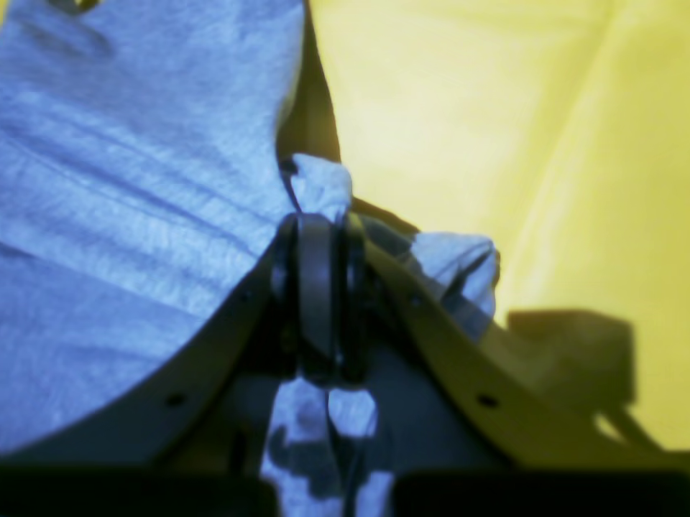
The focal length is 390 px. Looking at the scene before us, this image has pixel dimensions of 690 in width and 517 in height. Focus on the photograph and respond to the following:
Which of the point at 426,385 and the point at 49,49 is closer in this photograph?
the point at 426,385

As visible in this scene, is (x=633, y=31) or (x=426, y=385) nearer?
(x=426, y=385)

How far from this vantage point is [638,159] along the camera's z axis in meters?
0.163

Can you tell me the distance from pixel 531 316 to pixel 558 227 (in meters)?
0.038

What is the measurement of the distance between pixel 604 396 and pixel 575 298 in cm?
4.0

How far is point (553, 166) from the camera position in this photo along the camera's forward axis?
0.168 meters

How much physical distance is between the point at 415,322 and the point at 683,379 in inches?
5.66

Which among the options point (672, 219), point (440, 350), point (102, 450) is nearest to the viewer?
point (102, 450)

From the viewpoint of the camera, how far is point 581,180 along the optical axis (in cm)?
16.6

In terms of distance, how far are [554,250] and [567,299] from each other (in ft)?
0.066

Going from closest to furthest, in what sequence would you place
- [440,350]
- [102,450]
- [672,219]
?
[102,450] < [440,350] < [672,219]

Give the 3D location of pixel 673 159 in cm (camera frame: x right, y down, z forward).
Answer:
(13.0, -3.9, 16.1)

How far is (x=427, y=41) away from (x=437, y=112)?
0.110 feet

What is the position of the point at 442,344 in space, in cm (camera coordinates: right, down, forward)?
(1.8, 1.6, 7.3)

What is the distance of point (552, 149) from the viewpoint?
0.169m

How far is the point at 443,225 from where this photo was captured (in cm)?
17.3

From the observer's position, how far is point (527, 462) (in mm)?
50

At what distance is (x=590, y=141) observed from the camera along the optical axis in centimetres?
16.6

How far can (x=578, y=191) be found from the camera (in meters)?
0.166

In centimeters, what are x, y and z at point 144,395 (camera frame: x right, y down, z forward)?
(-3.1, 2.1, 5.9)

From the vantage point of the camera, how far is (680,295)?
0.157 metres

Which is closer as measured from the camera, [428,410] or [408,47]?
[428,410]

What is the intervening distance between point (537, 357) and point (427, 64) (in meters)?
0.135
